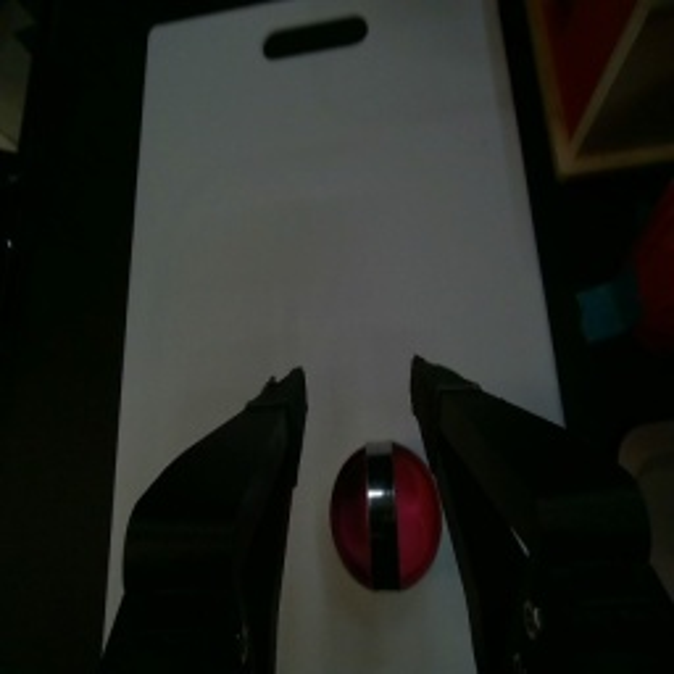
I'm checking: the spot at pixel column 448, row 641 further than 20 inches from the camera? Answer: No.
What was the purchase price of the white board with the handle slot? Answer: Cannot be determined from the photo.
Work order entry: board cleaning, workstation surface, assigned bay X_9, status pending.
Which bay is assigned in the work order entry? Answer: The assigned bay is X_9.
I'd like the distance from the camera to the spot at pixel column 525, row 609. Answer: 3.0 inches.
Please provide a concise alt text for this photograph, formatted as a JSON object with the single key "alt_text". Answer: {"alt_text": "A shiny red rounded object with a silver band lies on a white board between two dark gripper fingers."}
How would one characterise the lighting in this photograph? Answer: Dim and underexposed.
